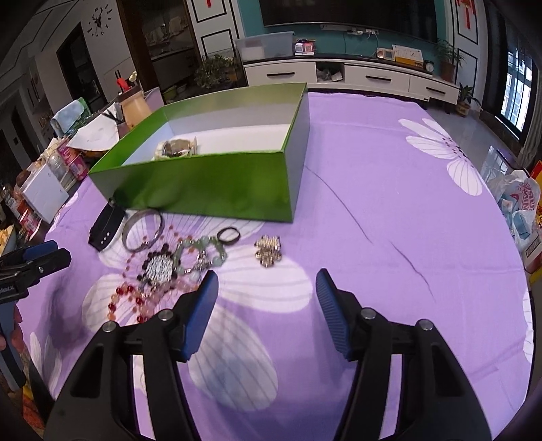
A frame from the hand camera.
**depth of the green box**
16.7 cm

**Check whether the width of the gold brooch is under 5 cm. Return a boolean.**
true

**If you measured straight from the green box near (216, 183) to the gold brooch near (268, 251) with a ruler, what would you get?**
6.9 cm

